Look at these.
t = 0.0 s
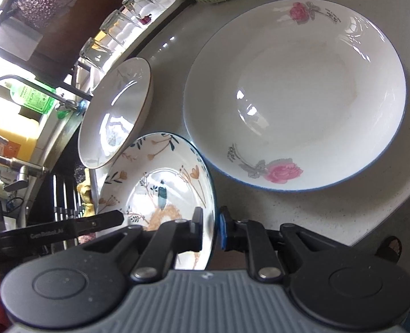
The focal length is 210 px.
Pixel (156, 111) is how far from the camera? 28.0 cm
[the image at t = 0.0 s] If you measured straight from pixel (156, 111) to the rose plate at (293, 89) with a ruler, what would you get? 18.3 cm
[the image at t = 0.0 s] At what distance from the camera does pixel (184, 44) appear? 29.0 cm
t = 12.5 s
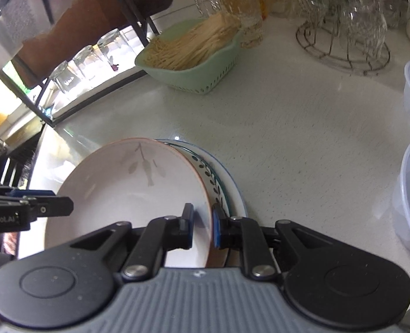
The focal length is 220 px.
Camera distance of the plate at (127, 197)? 19.7 cm
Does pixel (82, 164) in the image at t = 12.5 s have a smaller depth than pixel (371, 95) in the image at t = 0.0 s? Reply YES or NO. NO
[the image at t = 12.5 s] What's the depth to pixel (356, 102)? 21.2 cm
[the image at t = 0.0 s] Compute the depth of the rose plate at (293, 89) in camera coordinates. 17.7 cm
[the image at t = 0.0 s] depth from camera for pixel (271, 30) 18.8 cm
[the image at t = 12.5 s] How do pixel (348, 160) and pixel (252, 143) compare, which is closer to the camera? pixel (348, 160)
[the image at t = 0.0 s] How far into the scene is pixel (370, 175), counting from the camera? 12.8 cm
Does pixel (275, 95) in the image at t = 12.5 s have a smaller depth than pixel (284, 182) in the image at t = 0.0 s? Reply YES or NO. NO
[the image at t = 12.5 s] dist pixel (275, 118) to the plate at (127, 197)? 18.2 cm
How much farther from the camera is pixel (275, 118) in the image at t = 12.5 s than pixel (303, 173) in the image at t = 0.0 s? 8.6 cm
